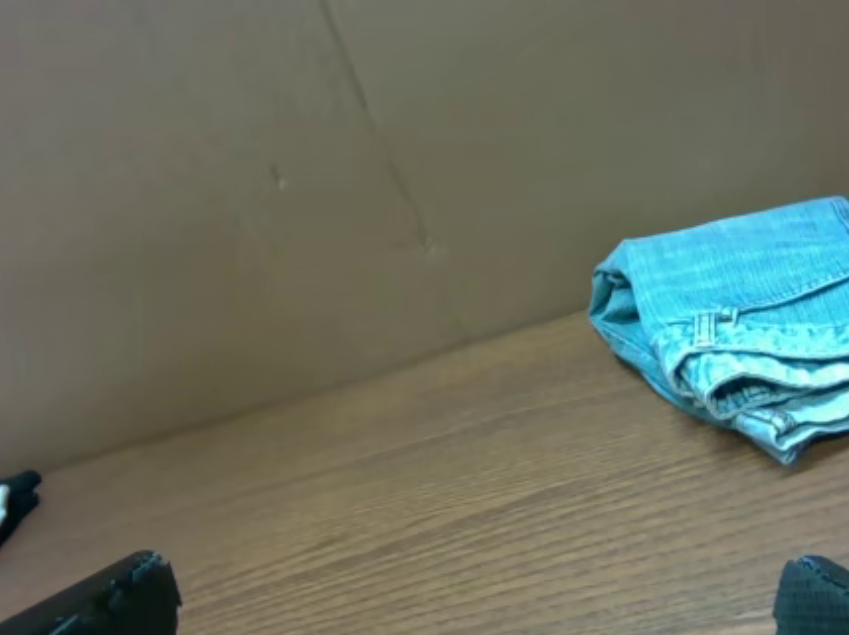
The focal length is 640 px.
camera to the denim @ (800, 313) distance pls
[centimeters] 41.2
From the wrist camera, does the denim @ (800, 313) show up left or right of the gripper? right
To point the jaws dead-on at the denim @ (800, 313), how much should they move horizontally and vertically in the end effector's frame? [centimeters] 20.8 right, 7.7 down
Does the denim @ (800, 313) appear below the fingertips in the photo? no
